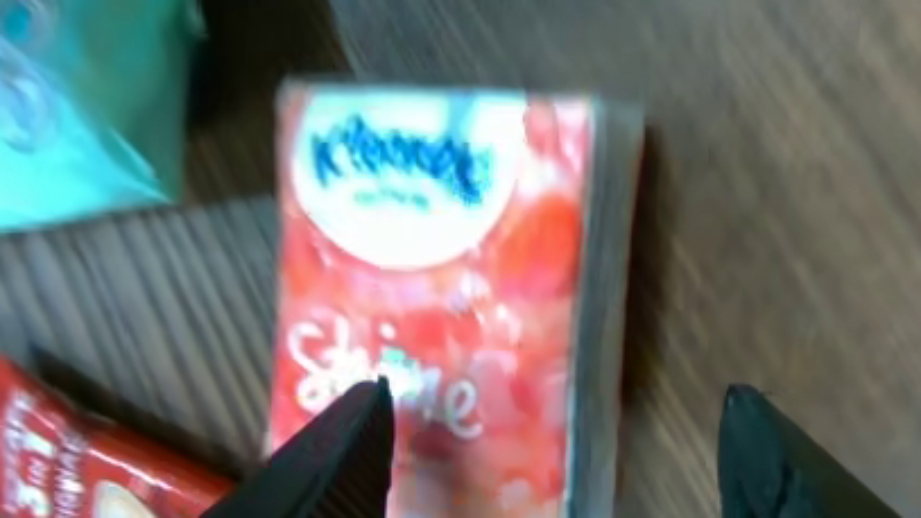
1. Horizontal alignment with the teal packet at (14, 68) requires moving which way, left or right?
left
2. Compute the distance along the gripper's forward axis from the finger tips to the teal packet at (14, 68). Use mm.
42
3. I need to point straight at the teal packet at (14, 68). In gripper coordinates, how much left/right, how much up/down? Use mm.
left 89, up 33
